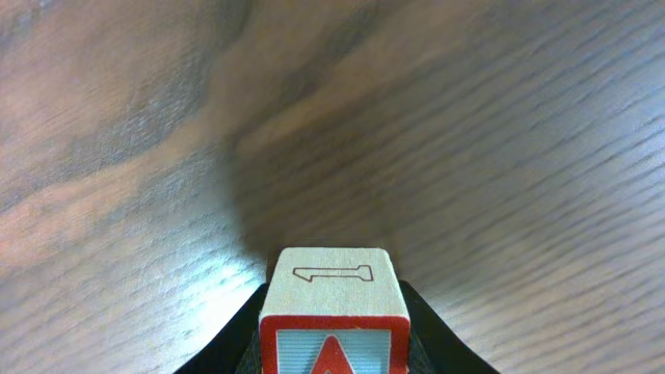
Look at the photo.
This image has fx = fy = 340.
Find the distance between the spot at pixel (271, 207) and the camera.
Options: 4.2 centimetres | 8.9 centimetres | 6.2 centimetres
8.9 centimetres
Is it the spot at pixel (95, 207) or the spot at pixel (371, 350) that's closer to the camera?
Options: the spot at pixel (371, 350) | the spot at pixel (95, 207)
the spot at pixel (371, 350)
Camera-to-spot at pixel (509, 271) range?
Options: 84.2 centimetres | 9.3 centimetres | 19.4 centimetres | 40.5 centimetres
9.3 centimetres
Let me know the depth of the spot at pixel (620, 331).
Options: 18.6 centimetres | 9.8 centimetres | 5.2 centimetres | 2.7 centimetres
9.8 centimetres
